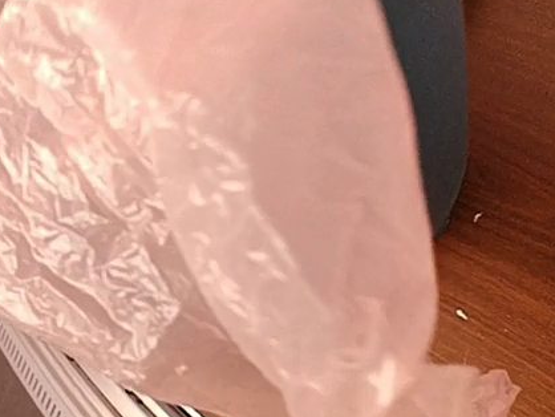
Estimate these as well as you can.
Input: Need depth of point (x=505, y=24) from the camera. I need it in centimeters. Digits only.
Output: 32.3
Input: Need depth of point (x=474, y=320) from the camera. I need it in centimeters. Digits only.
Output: 27.8
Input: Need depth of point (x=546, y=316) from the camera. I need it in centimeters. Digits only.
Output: 25.6
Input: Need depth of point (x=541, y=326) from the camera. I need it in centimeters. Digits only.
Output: 25.6
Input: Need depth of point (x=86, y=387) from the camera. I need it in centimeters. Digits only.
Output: 40.6
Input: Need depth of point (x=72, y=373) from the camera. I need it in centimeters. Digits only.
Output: 41.9
